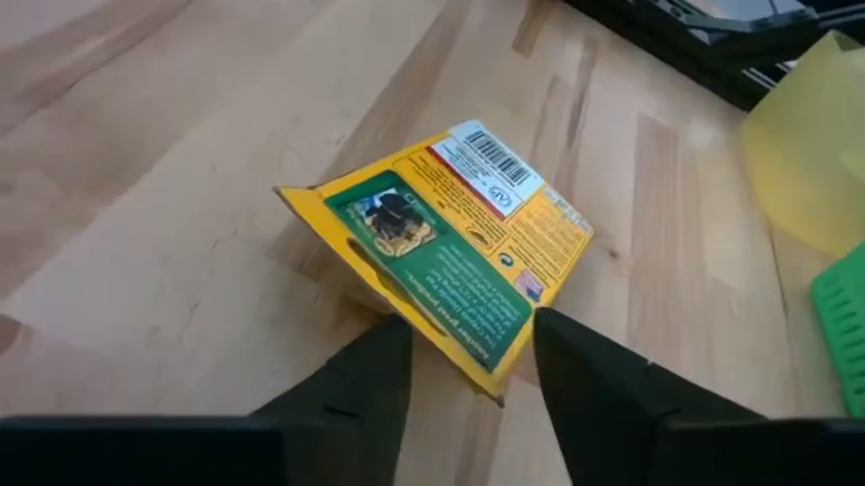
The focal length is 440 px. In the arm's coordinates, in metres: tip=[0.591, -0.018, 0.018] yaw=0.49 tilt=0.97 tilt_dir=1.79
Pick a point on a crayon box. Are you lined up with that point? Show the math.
Crayon box: at (446, 257)
Where the gripper would land if lowered vertically: (454, 342)
Error right in the image ≈ -0.001 m
Error up in the image ≈ 0.028 m
Image right, in the arm's axes = (cos(yaw), sin(yaw)) = (cos(0.49), sin(0.49)) = (0.882, 0.471)
Image up, in the arm's axes = (-sin(yaw), cos(yaw)) = (-0.471, 0.882)
Move = error right * image right + error up * image up = -0.001 * (0.882, 0.471) + 0.028 * (-0.471, 0.882) = (-0.014, 0.024) m
Target = tip + move = (0.591, -0.018) + (-0.014, 0.024) = (0.577, 0.006) m
Length of the move = sqrt((-0.014)^2 + 0.024^2) = 0.028 m
Lined up (within 0.02 m)? 0.028 >= 0.02, so no
